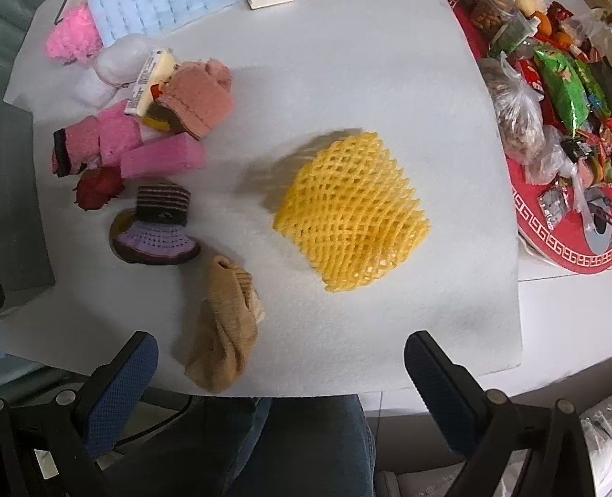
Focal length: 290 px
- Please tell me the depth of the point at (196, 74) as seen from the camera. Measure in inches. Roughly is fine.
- 8 inches
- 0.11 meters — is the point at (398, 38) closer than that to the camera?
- no
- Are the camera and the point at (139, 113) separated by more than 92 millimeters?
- yes
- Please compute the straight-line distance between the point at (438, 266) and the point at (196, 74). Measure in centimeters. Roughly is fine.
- 27 centimeters
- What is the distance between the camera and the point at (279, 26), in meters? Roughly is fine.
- 0.25 meters
